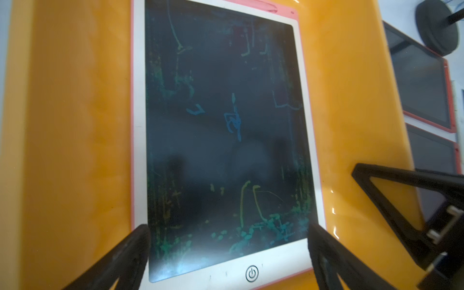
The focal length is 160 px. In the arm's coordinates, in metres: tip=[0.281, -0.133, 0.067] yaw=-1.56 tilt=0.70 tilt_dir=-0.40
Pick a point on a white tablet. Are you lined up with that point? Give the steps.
White tablet: pixel (228, 194)
Where the gripper would land if lowered straight down: (211, 212)
Offset right in the picture ≈ 0.015 m
Offset up in the picture ≈ 0.013 m
Picture right, in the arm's axes = (cos(yaw), sin(yaw)) = (cos(-1.56), sin(-1.56)) = (0.011, -1.000)
Picture up, in the arm's axes = (-sin(yaw), cos(yaw)) = (1.000, 0.011)
Move = offset right × picture right + offset up × picture up = 0.015 × (0.011, -1.000) + 0.013 × (1.000, 0.011) = (0.013, -0.015) m
Goal = tip + move = (0.281, -0.133) + (0.013, -0.015) = (0.294, -0.148) m
Length of the move = √(0.013² + (-0.015)²) = 0.01985 m
Lined up (within 0.02 m)? 0.01985 < 0.02, so yes
